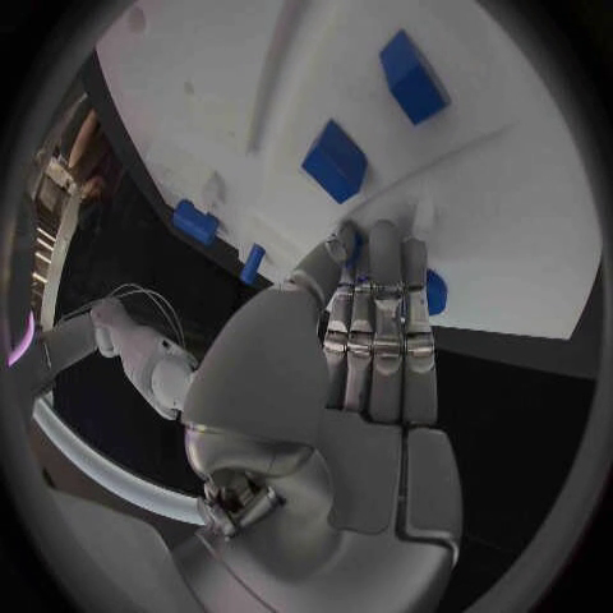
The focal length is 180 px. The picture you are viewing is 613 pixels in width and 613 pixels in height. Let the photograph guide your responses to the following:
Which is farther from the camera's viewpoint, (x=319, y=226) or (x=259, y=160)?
(x=319, y=226)

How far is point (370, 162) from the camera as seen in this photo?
0.06 m

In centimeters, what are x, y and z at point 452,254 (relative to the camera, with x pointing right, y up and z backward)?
(9.0, 2.6, -8.2)

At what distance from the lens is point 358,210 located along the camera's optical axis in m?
0.10

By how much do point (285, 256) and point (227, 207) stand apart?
0.08 metres

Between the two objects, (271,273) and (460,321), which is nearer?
(460,321)

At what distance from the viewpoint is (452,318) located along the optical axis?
0.13m

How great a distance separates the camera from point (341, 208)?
0.333 feet

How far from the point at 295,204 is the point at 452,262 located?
0.378 ft

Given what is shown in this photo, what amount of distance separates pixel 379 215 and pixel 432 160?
4.6 cm

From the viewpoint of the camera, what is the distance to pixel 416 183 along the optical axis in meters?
0.06

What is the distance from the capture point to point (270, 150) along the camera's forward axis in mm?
85

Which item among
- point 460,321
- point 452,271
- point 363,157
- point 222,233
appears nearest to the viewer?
point 363,157

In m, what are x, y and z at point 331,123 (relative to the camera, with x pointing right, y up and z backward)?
(0.009, 0.059, -0.054)

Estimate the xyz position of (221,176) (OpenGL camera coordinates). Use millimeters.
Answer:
(-76, 91, -124)

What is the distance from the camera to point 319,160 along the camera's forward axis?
0.05m

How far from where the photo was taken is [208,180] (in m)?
0.12

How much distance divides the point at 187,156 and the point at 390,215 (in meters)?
0.16

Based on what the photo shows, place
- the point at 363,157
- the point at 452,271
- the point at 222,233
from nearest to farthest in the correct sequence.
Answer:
the point at 363,157
the point at 452,271
the point at 222,233

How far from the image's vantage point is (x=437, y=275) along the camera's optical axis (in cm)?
10.5

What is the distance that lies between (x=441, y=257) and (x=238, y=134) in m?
0.14

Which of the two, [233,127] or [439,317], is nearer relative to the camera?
[233,127]

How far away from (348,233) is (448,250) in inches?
2.60
